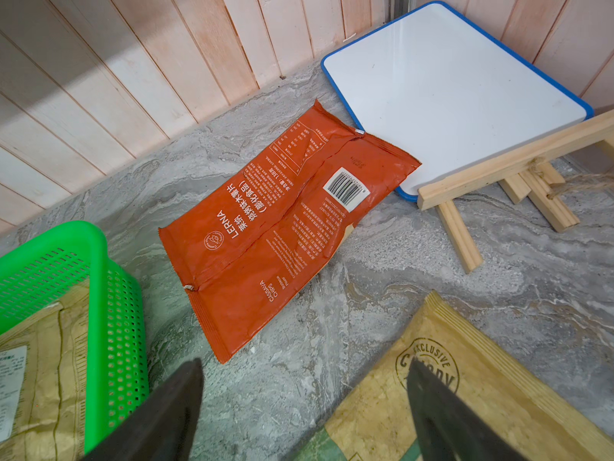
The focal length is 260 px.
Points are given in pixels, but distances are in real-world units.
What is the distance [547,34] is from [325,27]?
308mm

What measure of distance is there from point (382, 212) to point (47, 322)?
0.425 m

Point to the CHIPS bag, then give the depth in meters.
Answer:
(492, 388), 0.195 meters

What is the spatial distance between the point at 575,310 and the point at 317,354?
0.227m

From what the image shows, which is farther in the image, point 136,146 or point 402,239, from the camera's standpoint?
point 136,146

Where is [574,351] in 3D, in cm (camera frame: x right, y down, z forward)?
(21.6, 9.1, 21.2)

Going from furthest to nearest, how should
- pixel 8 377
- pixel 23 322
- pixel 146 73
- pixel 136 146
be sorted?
pixel 136 146 → pixel 146 73 → pixel 23 322 → pixel 8 377

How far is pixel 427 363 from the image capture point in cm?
21.1

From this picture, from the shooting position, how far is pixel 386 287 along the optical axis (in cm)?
26.9

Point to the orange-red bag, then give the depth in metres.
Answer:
(281, 223), 0.328 metres

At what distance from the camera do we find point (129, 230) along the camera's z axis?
399 millimetres

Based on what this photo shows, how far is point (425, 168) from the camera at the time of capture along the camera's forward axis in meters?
0.296

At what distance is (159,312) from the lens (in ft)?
1.058

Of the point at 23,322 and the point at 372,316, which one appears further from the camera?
the point at 23,322

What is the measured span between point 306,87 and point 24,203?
58.3cm

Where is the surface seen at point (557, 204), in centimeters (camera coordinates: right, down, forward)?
(23.8, -2.3, 24.7)

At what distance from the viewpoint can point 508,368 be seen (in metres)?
0.199

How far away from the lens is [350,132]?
34.2 centimetres

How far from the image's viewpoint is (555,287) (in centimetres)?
23.3
